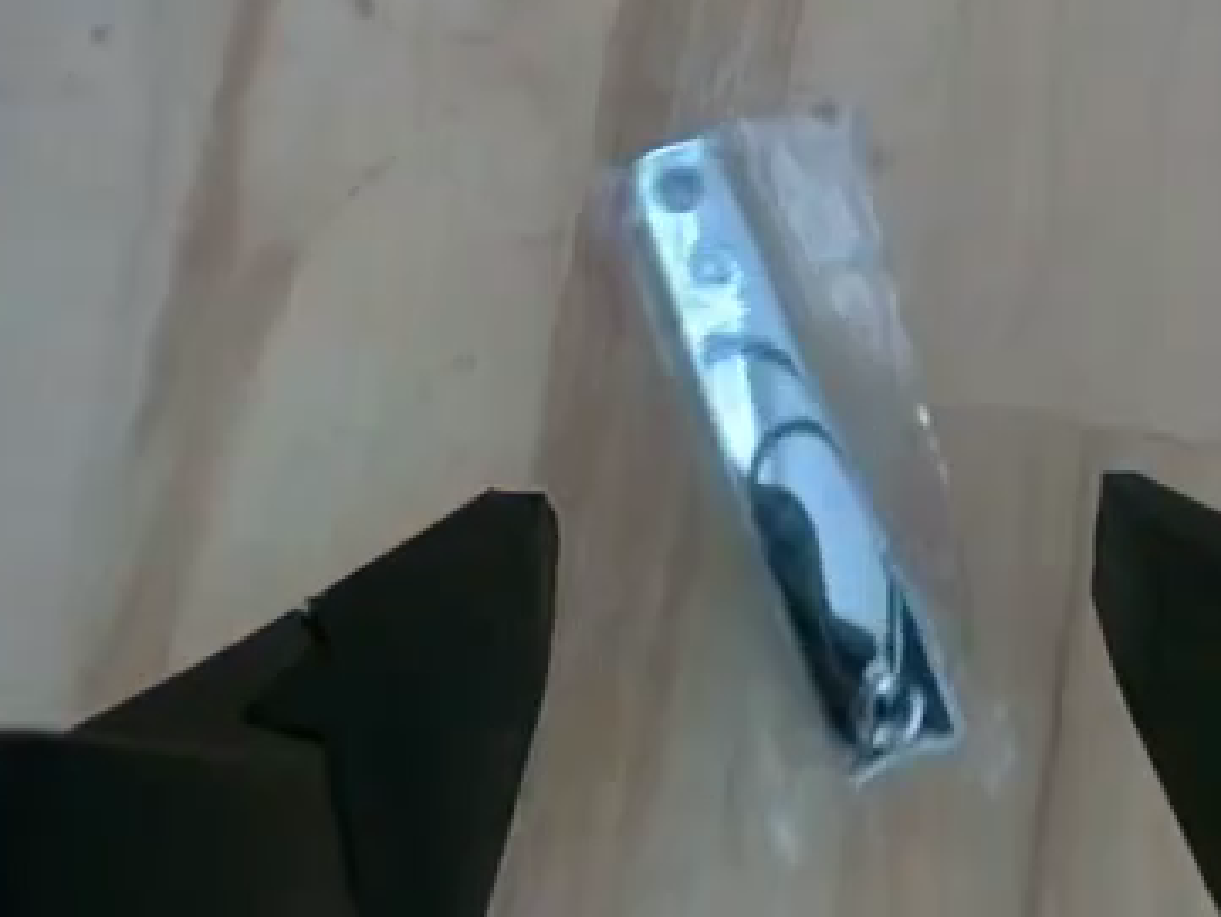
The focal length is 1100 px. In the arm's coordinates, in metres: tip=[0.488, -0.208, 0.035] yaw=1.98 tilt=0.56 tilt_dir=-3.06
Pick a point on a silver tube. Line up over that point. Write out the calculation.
Silver tube: at (789, 488)
Going straight down, the gripper lands at: (771, 510)
Gap right in the image ≈ 0.003 m
Gap up in the image ≈ 0.003 m
Image right, in the arm's axes = (cos(yaw), sin(yaw)) = (cos(1.98), sin(1.98)) = (-0.398, 0.917)
Image up, in the arm's axes = (-sin(yaw), cos(yaw)) = (-0.917, -0.398)
Move = gap right × image right + gap up × image up = 0.003 × (-0.398, 0.917) + 0.003 × (-0.917, -0.398) = (-0.004, 0.002) m
Target = tip + move = (0.488, -0.208) + (-0.004, 0.002) = (0.484, -0.206) m
Length of the move = √((-0.004)² + 0.002²) = 0.004 m
Lined up already (within 0.02 m)? 0.004 < 0.02, so yes
